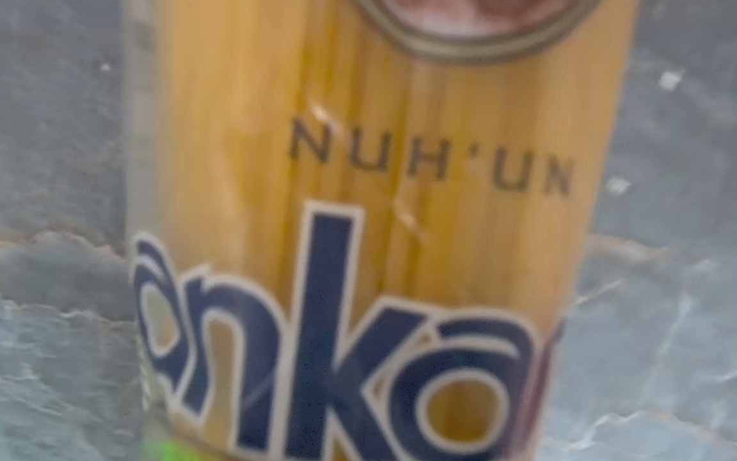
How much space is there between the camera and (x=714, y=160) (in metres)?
0.09

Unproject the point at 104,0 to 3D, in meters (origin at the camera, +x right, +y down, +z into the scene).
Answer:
(-0.046, -0.037, 0.071)

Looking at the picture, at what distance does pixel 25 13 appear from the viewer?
0.228ft

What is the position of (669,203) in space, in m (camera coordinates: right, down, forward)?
(0.057, -0.005, 0.090)

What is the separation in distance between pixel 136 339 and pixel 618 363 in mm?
101

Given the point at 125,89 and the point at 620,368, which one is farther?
the point at 620,368

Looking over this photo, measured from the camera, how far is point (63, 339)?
8.1 cm

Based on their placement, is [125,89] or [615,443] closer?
[125,89]

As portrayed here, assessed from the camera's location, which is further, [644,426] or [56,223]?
[644,426]

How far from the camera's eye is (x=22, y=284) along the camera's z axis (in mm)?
78

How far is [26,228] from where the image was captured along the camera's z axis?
7.6 centimetres

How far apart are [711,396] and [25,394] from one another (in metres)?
0.15

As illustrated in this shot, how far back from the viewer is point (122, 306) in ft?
0.27

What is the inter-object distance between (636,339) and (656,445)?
0.03m

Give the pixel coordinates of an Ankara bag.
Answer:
(373, 284)

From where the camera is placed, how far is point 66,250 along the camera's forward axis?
78mm

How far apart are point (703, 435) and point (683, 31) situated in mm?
79

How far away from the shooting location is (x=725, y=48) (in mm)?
85
